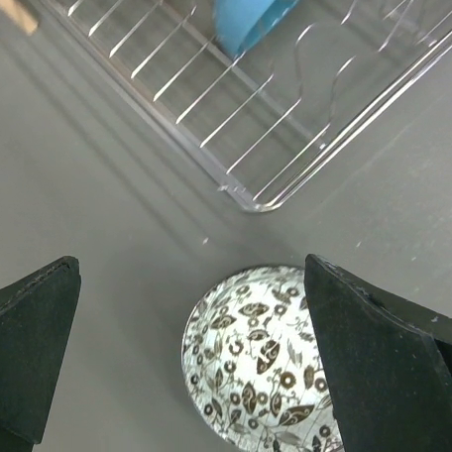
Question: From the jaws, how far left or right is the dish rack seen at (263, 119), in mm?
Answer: Right: 61 mm

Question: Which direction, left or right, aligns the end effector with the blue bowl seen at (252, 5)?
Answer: Right

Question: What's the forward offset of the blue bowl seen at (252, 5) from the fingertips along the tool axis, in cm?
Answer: About 18.2 cm

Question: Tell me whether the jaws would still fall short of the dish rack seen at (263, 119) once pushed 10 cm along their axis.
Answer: Yep

